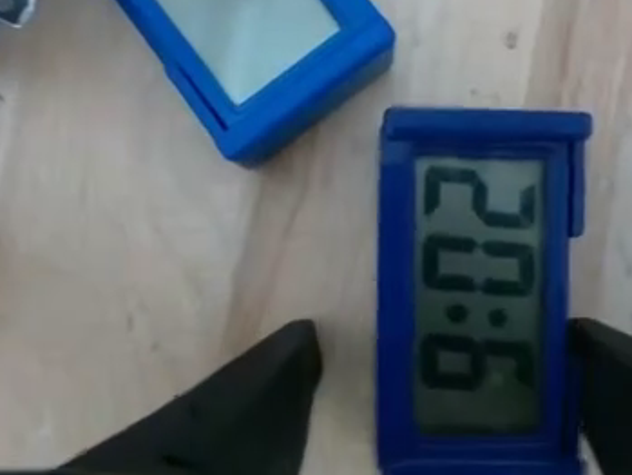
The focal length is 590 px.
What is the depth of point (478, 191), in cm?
8.7
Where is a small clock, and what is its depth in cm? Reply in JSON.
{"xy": [480, 292], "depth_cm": 8.8}
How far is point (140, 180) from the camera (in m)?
0.105
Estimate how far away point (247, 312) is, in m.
0.106
